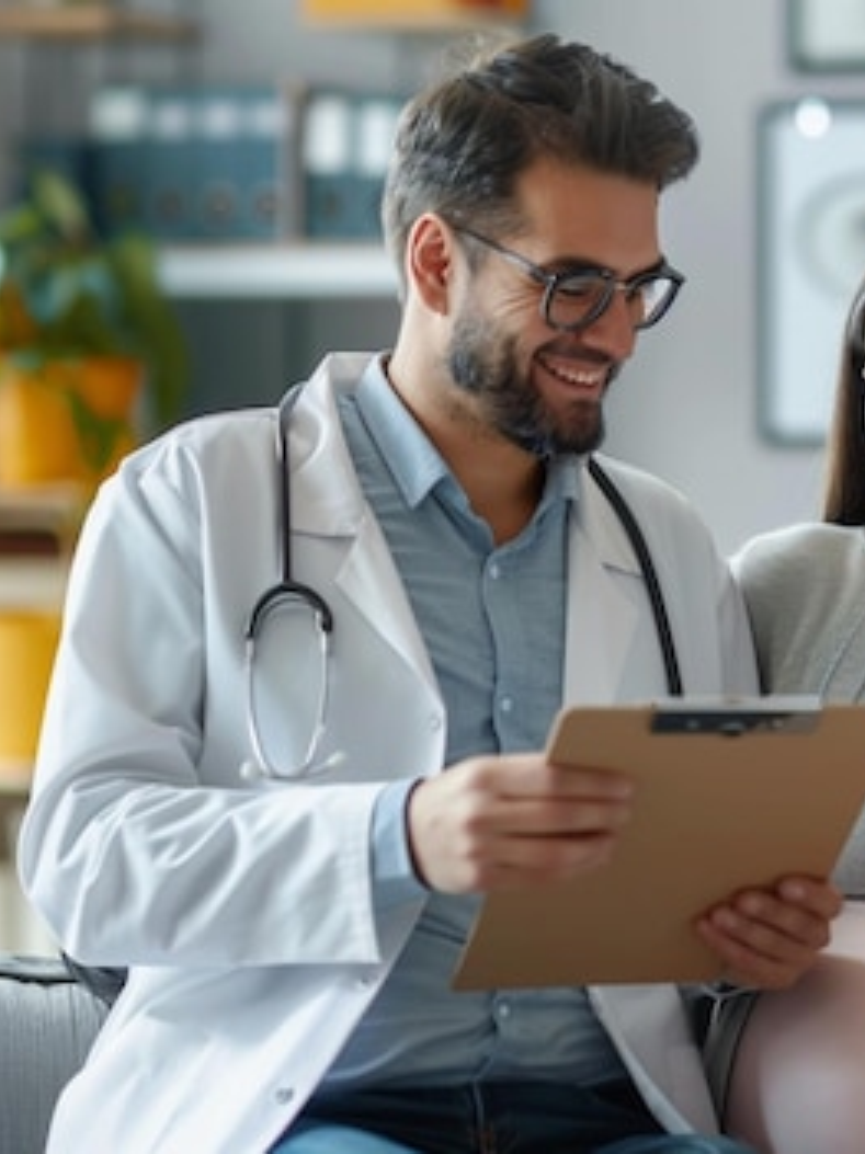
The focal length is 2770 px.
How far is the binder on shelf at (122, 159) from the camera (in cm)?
496.1
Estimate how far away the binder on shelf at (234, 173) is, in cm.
489.5
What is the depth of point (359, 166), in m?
4.859
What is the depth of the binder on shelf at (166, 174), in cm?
493.4
